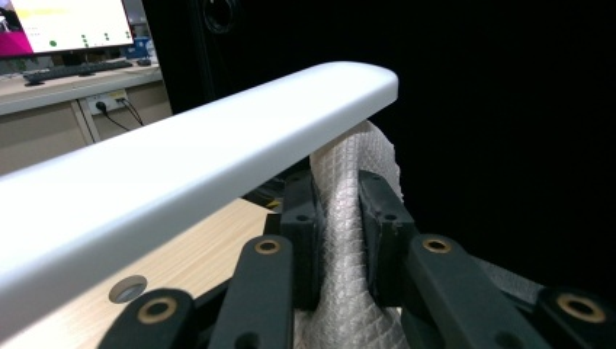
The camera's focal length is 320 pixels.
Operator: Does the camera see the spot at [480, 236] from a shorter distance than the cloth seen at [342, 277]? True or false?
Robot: false
